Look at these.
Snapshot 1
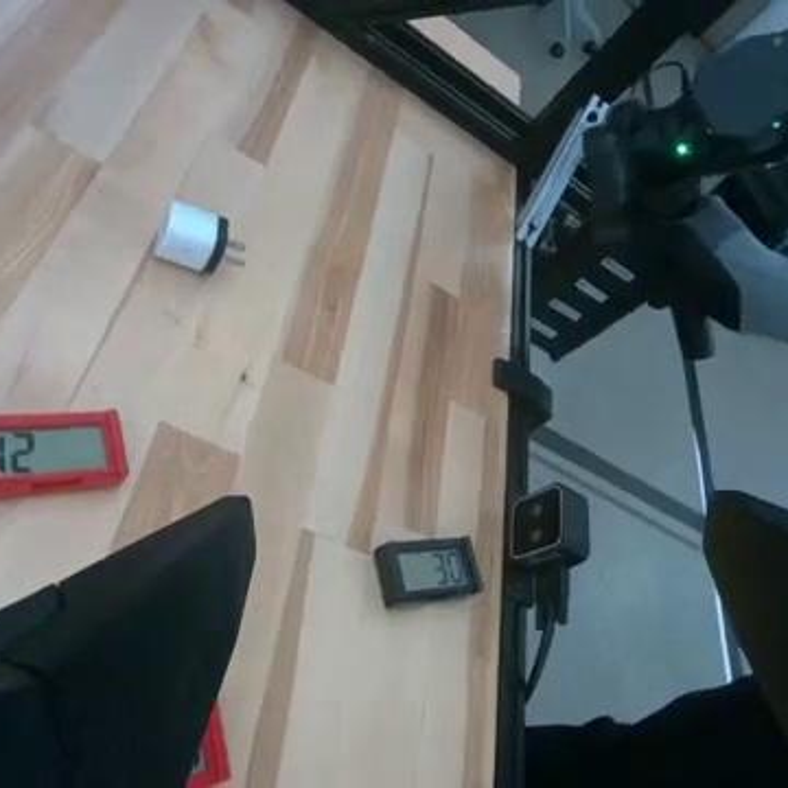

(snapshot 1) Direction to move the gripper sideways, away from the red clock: right.
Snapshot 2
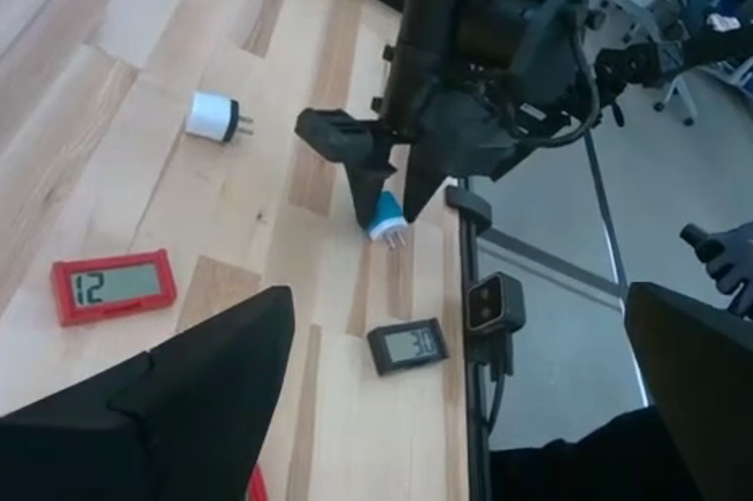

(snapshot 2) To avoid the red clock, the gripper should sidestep right.
